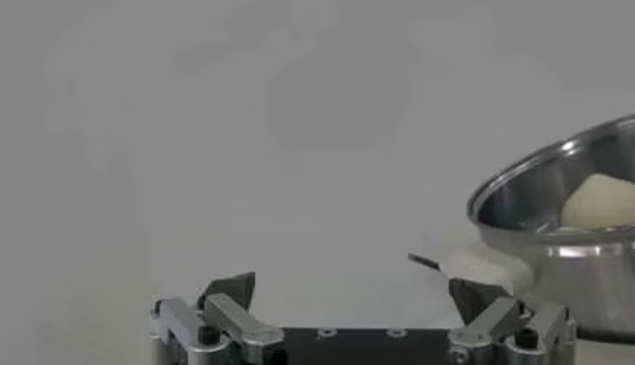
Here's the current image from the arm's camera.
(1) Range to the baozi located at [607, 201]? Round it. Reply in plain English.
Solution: The estimated depth of the baozi located at [607, 201] from the camera is 40 centimeters.
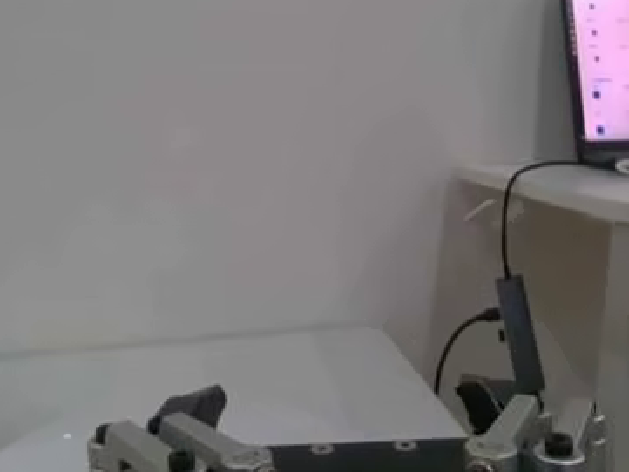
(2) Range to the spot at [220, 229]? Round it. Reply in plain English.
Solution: The estimated depth of the spot at [220, 229] from the camera is 76 centimeters.
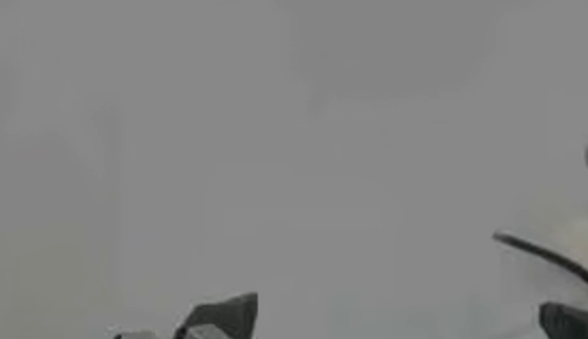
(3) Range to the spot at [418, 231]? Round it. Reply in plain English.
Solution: The estimated depth of the spot at [418, 231] from the camera is 72 centimeters.
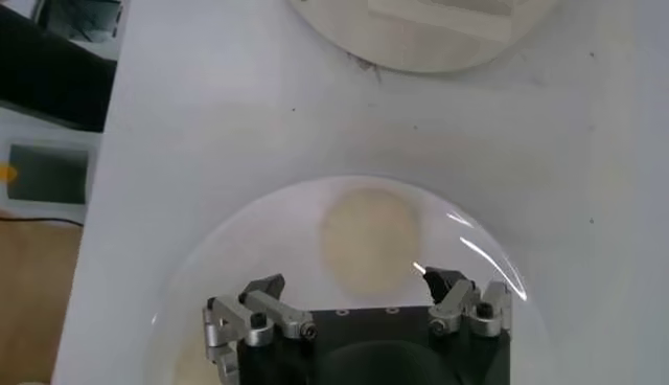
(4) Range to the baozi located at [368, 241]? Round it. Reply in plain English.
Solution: The estimated depth of the baozi located at [368, 241] from the camera is 30 centimeters.
